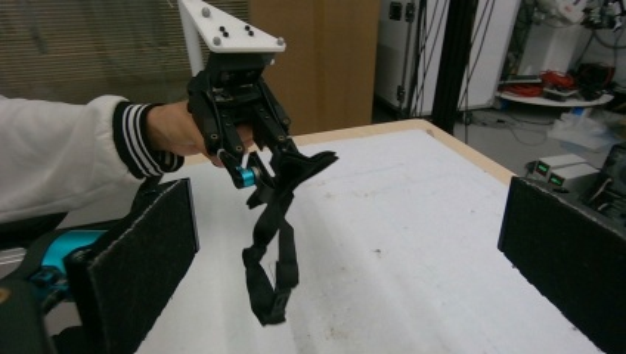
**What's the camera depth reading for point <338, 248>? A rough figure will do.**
Around 0.38 m

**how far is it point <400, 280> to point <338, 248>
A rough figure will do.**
Around 0.08 m

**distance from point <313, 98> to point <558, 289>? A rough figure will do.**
Around 1.96 m

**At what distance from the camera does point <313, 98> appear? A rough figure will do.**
Around 1.97 m

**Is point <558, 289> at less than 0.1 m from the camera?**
Yep

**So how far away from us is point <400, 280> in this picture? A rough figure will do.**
Around 0.33 m

